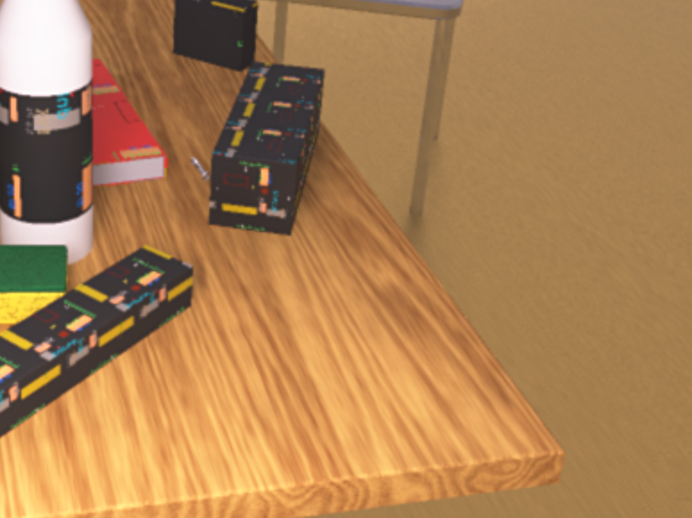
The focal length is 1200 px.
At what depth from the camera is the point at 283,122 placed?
104.3cm

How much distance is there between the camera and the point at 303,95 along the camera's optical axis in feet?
3.596

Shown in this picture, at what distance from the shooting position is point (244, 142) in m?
1.004

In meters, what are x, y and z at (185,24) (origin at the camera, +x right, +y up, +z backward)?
(-0.177, 0.260, -1.309)

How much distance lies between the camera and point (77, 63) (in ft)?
2.823

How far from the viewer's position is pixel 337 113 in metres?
2.953

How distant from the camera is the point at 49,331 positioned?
799 millimetres

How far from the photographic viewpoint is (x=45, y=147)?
0.878 m

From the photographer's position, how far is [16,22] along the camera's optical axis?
0.834 meters

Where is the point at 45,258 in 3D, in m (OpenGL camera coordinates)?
(-0.225, 0.000, -0.883)
